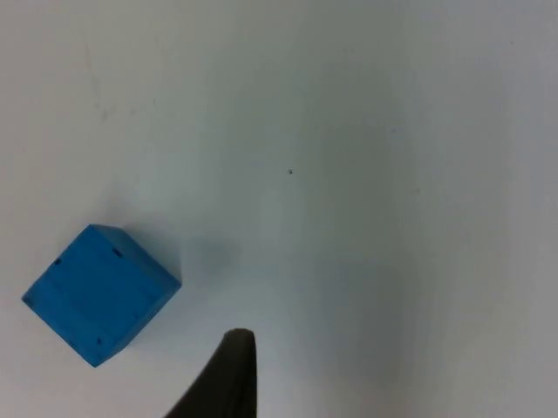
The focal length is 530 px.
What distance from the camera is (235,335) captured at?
111 mm

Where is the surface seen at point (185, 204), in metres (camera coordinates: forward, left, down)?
(0.306, 0.054, -0.012)

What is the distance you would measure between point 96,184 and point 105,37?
87mm

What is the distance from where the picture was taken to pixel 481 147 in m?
0.306

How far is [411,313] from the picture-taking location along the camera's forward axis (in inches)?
11.79

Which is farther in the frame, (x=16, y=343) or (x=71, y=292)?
(x=16, y=343)

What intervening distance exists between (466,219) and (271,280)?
116mm

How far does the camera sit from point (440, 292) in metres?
0.300

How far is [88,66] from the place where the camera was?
313 millimetres

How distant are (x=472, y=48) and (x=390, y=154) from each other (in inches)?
3.08

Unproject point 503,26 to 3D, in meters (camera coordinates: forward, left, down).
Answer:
(0.311, -0.131, -0.115)

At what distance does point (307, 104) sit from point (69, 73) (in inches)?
5.51

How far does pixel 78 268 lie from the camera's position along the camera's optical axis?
10.16 inches

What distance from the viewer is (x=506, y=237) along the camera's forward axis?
302 mm

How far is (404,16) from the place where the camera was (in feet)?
1.024

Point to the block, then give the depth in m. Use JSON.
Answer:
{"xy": [98, 291], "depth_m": 0.258}

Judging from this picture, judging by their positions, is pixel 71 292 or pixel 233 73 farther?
pixel 233 73
